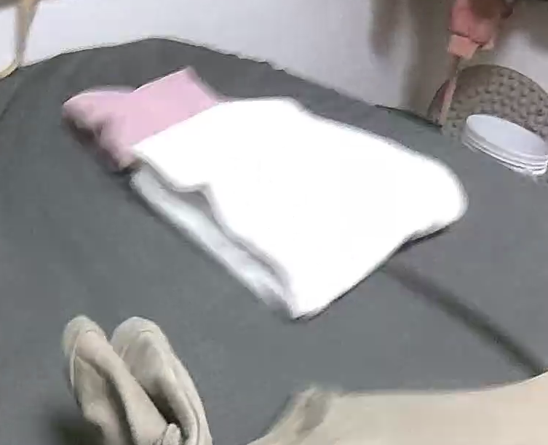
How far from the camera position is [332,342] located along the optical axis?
0.333 m

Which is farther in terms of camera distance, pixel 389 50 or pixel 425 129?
pixel 389 50

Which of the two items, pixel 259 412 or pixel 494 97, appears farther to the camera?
pixel 494 97

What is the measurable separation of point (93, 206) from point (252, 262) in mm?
157

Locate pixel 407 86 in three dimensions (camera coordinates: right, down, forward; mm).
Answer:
(446, -461, 1727)

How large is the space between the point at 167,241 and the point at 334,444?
207 mm

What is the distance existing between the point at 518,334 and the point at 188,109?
0.361 meters

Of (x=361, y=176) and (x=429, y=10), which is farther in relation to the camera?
(x=429, y=10)

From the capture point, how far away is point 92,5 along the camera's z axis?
0.809m

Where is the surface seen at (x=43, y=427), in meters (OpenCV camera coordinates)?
(-0.121, 0.106, 0.252)

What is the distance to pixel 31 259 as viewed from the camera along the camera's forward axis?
36.9cm

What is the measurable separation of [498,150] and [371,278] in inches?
39.60

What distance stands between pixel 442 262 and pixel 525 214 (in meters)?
0.158

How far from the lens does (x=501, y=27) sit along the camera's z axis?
4.947 feet

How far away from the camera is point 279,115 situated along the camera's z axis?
517mm

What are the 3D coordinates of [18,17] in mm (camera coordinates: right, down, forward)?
(-358, -325, 706)

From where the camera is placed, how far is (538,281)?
1.362ft

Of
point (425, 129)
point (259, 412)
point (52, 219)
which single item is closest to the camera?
point (259, 412)

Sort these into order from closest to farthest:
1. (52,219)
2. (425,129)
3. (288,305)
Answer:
1. (288,305)
2. (52,219)
3. (425,129)

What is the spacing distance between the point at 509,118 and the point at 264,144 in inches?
53.62

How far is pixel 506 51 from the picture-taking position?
1.527 m

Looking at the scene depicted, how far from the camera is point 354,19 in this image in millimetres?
1382

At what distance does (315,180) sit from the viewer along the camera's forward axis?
0.420m
